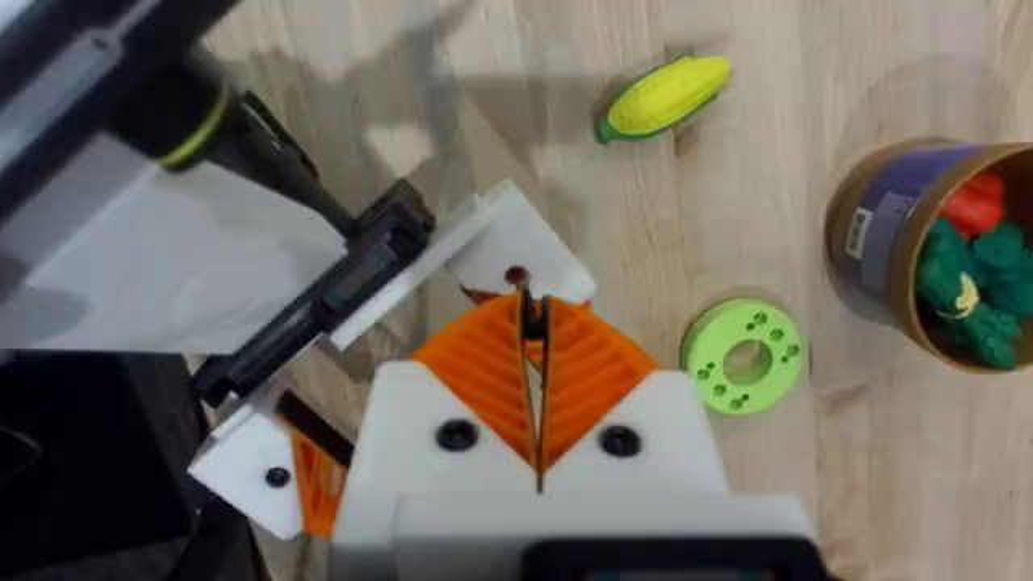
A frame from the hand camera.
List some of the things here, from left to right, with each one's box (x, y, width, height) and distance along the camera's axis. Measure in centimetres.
1. yellow toy corn: [596, 55, 135, 89]; 35.9 cm
2. green plastic ring: [681, 299, 124, 116]; 43.5 cm
3. brown cardboard container: [825, 139, 208, 234]; 36.7 cm
4. green toy vegetable: [915, 219, 107, 151]; 33.7 cm
5. red toy vegetable: [941, 171, 63, 68]; 36.3 cm

